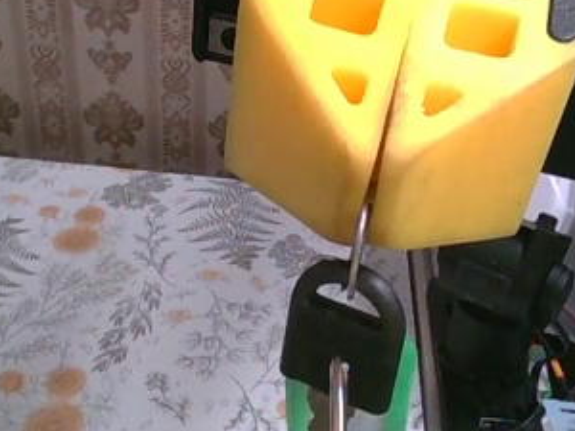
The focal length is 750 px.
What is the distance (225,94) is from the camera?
2.679 feet

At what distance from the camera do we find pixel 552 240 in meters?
0.48

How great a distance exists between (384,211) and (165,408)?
470 millimetres

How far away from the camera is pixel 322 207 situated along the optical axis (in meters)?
0.10

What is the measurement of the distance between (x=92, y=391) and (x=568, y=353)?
0.38 metres

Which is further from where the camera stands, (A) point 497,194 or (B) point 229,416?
(B) point 229,416

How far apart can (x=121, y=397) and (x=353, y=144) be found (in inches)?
19.10

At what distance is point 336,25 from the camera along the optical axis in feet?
0.36

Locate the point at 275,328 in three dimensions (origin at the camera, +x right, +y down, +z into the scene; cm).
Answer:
(-1.0, 9.2, 61.0)

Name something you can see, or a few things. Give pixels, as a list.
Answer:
- keyring (338, 418)
- black-headed key (344, 343)

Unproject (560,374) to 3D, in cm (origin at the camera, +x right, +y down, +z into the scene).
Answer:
(21.7, 12.6, 58.3)

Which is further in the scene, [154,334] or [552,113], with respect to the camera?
[154,334]

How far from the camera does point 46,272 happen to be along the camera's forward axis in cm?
65.1

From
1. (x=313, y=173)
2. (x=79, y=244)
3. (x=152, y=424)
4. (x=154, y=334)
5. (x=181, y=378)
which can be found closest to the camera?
(x=313, y=173)

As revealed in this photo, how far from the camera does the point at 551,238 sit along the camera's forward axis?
18.69 inches

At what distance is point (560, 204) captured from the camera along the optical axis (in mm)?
473

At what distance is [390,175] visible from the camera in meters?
0.09

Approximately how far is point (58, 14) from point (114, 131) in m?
0.14
